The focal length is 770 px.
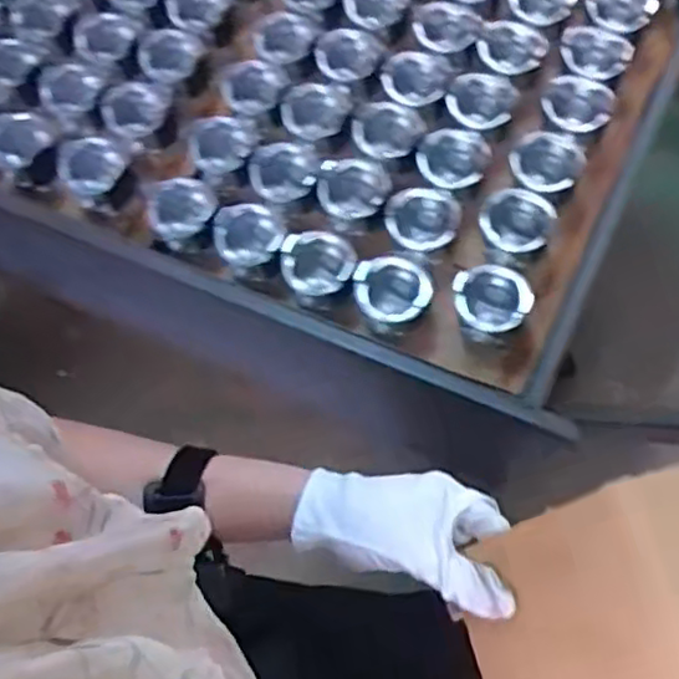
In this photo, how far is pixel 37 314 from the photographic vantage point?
5.051 ft

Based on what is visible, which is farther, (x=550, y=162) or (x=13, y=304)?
(x=13, y=304)

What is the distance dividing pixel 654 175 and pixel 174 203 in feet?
4.18

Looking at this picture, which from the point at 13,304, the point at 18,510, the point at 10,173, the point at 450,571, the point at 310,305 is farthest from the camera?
the point at 13,304

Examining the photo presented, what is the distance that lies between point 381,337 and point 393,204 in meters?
0.17

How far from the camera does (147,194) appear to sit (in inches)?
40.75

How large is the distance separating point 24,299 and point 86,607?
4.411ft

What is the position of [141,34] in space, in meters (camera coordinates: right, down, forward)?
(-0.259, -0.403, 1.086)

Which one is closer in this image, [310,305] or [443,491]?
[443,491]

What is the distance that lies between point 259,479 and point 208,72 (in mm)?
770

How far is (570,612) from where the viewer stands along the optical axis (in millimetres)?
400

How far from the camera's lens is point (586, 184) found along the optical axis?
1.03m

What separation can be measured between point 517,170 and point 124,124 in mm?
498

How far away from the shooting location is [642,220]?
186.3cm

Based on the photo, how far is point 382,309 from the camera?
3.075ft

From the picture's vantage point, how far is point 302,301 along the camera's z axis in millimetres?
936

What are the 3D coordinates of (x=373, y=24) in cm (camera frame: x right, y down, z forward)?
(4.8, -42.2, 106.7)

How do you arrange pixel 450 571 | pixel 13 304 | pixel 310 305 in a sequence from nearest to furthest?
pixel 450 571
pixel 310 305
pixel 13 304

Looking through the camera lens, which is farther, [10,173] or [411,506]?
[10,173]

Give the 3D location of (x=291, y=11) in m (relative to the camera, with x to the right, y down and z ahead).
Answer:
(-0.062, -0.442, 1.088)

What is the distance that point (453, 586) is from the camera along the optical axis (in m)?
0.43

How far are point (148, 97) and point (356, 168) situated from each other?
303mm

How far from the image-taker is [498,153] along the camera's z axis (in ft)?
3.17
